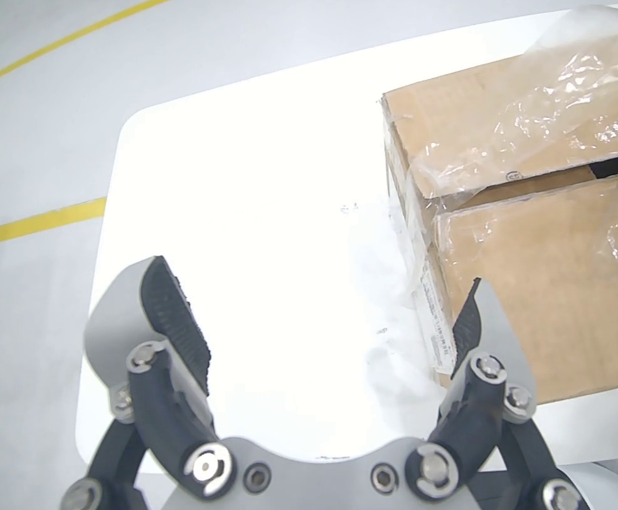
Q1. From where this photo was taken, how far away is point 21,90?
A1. 190.6 cm.

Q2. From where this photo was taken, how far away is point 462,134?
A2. 20.5 cm.

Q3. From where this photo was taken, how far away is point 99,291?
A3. 46.7 cm.

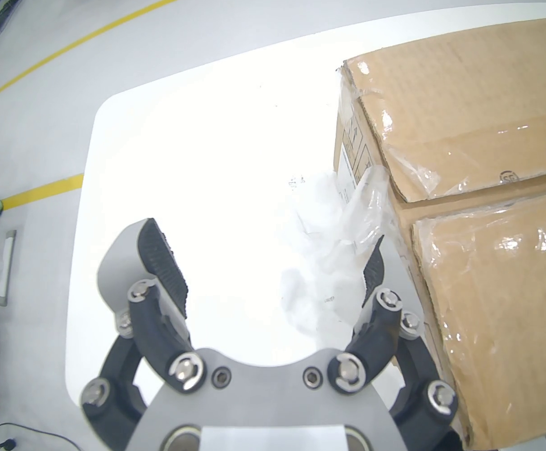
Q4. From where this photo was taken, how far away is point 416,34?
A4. 32.8 cm.

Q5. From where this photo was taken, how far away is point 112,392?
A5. 6.4 cm.

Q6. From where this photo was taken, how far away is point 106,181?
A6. 38.9 cm.

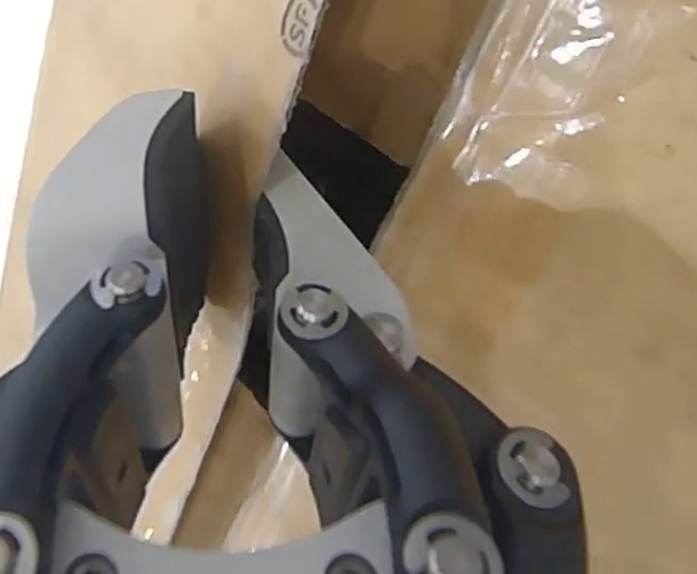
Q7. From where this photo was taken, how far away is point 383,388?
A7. 8.2 cm.

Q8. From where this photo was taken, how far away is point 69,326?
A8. 8.0 cm.

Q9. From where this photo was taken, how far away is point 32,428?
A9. 7.0 cm.

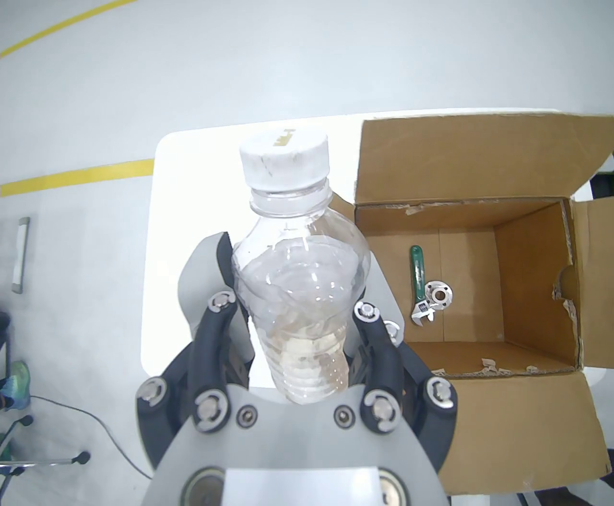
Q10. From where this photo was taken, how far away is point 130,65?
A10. 136.9 cm.

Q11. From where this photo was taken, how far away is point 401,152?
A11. 24.9 cm.

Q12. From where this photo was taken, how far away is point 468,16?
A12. 116.7 cm.

